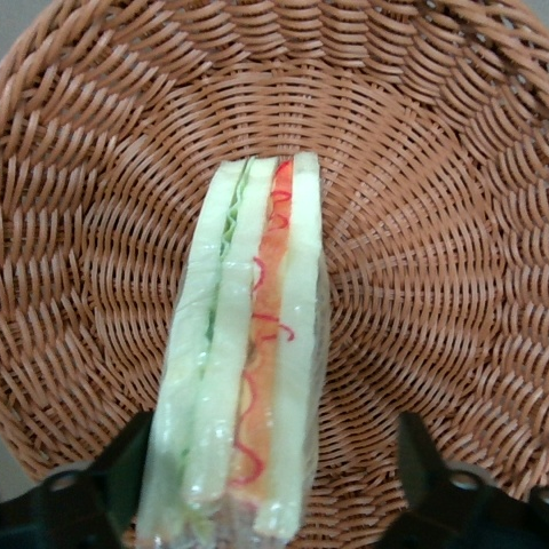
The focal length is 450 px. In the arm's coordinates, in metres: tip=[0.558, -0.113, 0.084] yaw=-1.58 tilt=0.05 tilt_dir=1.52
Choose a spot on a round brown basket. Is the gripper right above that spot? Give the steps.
Round brown basket: at (484, 240)
Spot straight below the gripper: (282, 422)
Offset right in the image ≈ 0.093 m
Offset up in the image ≈ 0.061 m
Image right, in the arm's axes = (cos(yaw), sin(yaw)) = (cos(-1.58), sin(-1.58)) = (-0.009, -1.000)
Image up, in the arm's axes = (-sin(yaw), cos(yaw)) = (1.000, -0.009)
Move = offset right · image right + offset up · image up = 0.093 · (-0.009, -1.000) + 0.061 · (1.000, -0.009) = (0.060, -0.094) m
New position = tip + move = (0.558, -0.113) + (0.060, -0.094) = (0.618, -0.207) m
Length of the move = √(0.060² + (-0.094)²) = 0.112 m
Lined up (within 0.02 m)? 0.112 ≥ 0.02, so no
